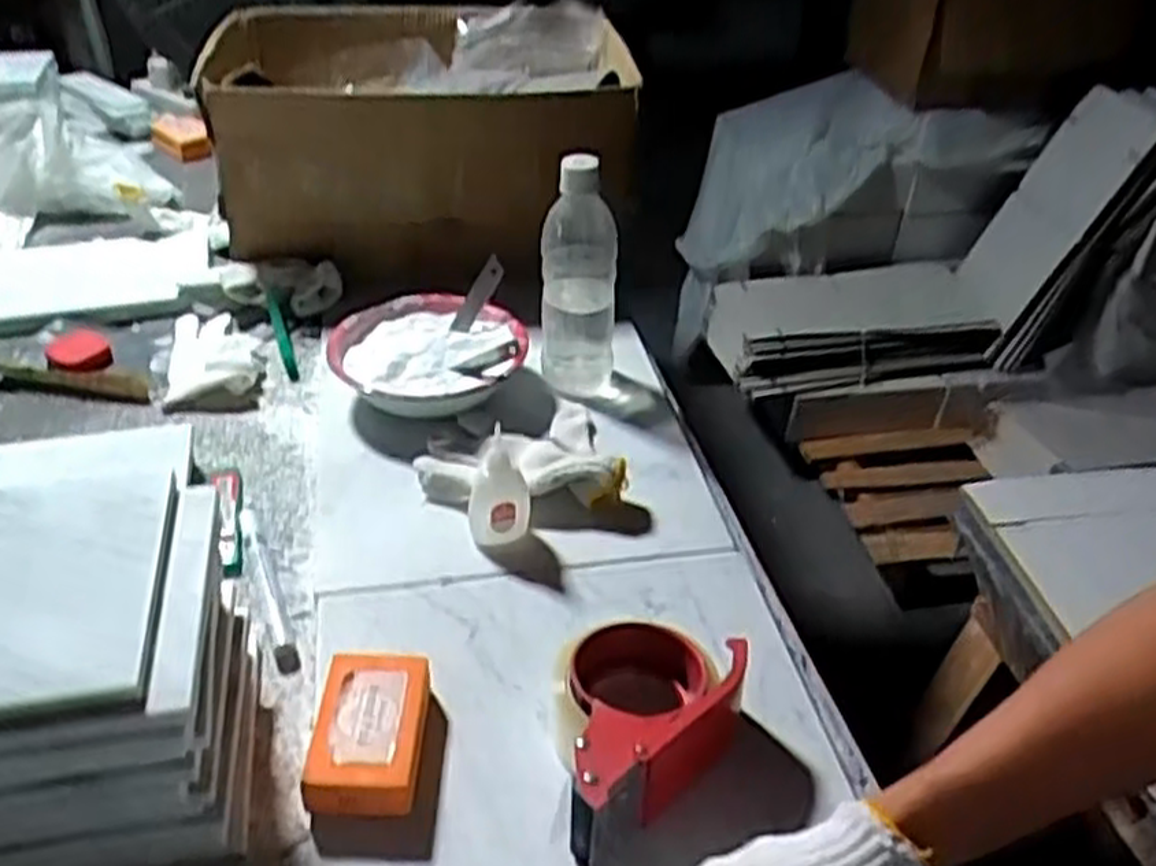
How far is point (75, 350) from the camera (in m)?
0.93
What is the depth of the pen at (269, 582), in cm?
70.2
